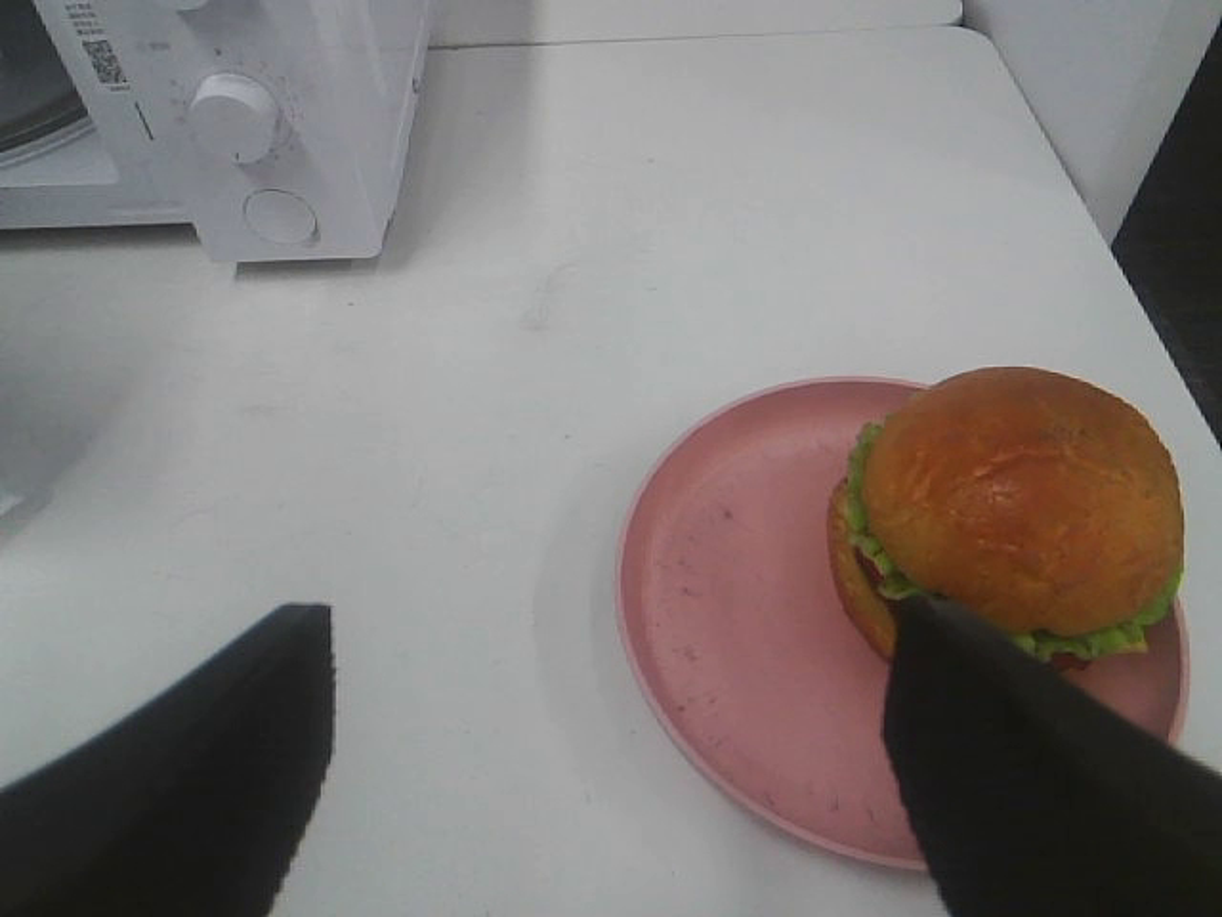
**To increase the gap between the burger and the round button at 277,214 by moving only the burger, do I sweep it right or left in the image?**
right

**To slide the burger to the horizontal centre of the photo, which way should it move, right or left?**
left

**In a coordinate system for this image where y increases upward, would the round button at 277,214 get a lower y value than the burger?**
no

